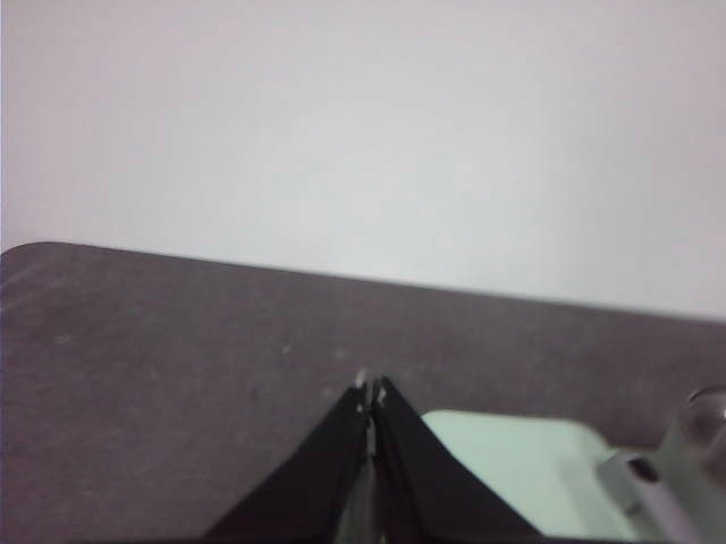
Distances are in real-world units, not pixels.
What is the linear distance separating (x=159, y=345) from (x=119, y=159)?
0.866ft

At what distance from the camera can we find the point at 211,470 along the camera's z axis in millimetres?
440

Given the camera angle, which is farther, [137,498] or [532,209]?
[532,209]

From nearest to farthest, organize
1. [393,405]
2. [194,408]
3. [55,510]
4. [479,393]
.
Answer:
[393,405] → [55,510] → [194,408] → [479,393]

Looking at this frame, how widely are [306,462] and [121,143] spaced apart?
0.68 meters

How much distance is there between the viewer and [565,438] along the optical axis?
16.77 inches

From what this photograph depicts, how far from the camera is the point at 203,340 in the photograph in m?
0.59

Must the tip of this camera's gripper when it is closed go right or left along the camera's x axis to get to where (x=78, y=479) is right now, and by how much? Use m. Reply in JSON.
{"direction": "left", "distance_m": 0.233}

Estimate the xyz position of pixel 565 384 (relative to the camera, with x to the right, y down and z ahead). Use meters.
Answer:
(0.240, 0.139, 0.639)

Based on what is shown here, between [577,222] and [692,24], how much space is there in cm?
28.5

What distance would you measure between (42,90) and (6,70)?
4.3cm

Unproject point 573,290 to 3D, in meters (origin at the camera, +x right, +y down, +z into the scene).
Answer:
(0.327, 0.029, 0.838)

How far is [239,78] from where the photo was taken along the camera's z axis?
2.081 ft

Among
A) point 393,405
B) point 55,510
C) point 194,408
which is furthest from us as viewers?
point 194,408

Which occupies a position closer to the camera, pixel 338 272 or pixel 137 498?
pixel 137 498

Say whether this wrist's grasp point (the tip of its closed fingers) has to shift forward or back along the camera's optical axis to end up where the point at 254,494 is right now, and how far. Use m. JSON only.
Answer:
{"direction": "back", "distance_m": 0.057}

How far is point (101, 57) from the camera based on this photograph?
60.9 cm

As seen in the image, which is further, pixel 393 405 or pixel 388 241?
pixel 388 241

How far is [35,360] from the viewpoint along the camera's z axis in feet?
1.69

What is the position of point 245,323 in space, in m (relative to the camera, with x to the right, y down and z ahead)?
(-0.154, 0.062, 0.630)

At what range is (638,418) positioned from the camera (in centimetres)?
60.5

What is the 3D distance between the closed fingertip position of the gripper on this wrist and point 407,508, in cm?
6.1

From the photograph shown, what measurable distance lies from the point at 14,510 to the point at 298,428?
0.751 feet

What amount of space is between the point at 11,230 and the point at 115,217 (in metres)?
0.14

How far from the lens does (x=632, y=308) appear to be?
85.5 cm

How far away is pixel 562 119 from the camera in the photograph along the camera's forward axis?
0.69 meters

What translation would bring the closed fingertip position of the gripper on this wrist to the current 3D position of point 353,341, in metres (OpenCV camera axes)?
(-0.023, 0.059, 0.505)
